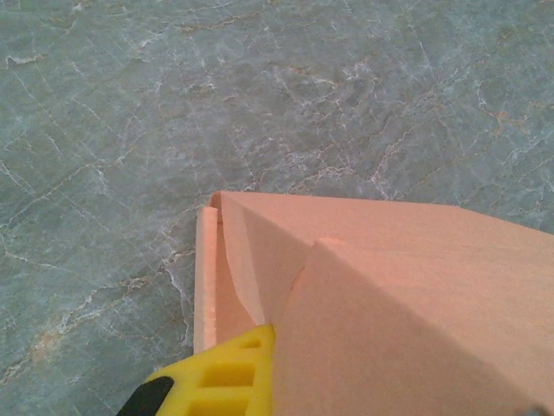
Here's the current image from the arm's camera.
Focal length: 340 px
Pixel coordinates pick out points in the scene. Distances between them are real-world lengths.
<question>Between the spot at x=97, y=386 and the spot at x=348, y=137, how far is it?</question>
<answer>roughly 20.3 cm</answer>
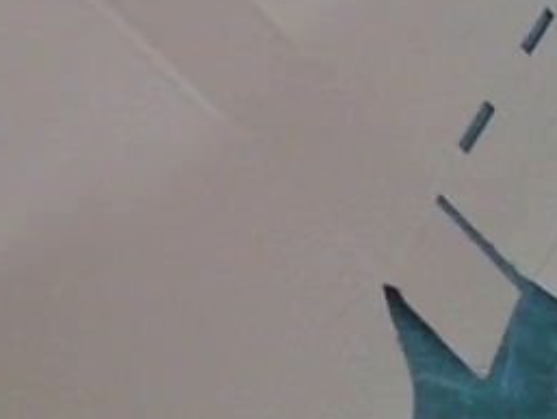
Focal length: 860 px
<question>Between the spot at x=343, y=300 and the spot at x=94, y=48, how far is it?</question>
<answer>roughly 10.5 cm</answer>
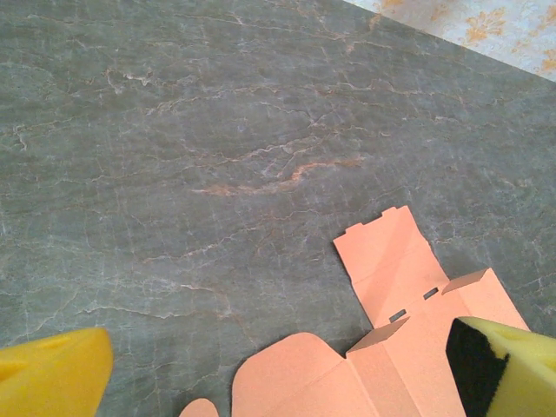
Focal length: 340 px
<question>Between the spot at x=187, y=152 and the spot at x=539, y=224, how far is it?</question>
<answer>roughly 41.5 cm</answer>
